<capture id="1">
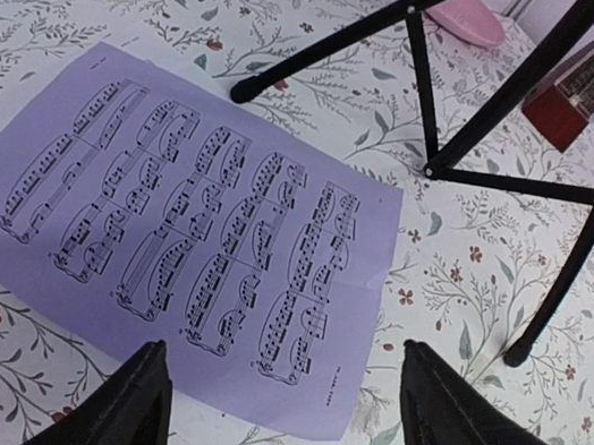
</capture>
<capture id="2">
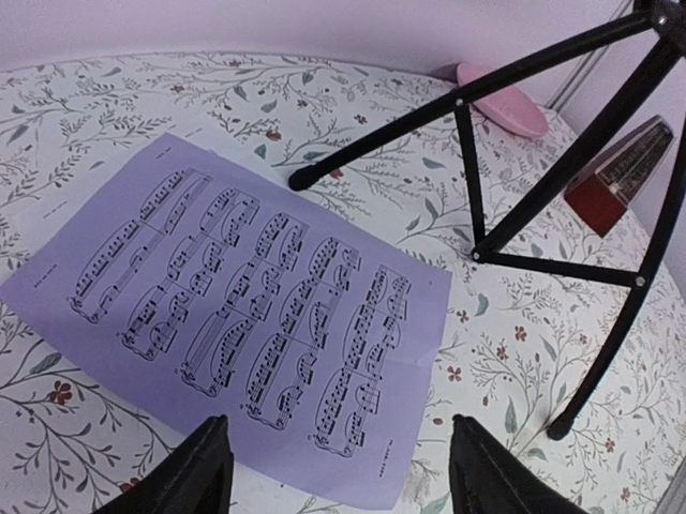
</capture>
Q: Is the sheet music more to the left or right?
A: left
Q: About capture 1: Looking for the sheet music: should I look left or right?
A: left
